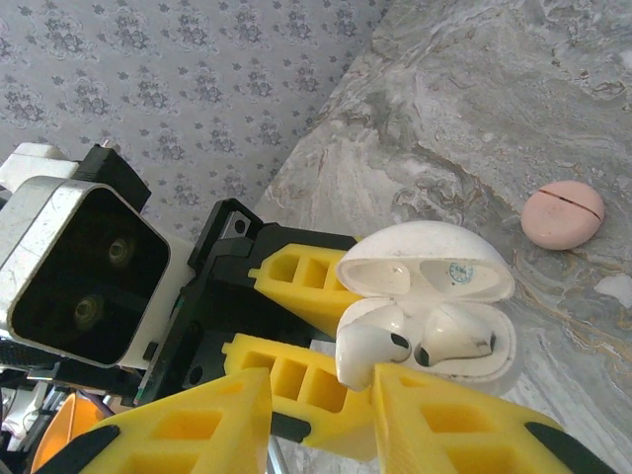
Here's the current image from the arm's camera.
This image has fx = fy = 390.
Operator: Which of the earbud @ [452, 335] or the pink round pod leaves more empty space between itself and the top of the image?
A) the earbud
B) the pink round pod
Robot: A)
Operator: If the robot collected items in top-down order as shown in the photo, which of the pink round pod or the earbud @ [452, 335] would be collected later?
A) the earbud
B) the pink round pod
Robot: A)
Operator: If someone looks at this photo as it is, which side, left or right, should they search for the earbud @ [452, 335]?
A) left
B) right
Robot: B)
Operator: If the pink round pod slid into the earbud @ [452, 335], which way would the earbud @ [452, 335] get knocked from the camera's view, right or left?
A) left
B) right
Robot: A)
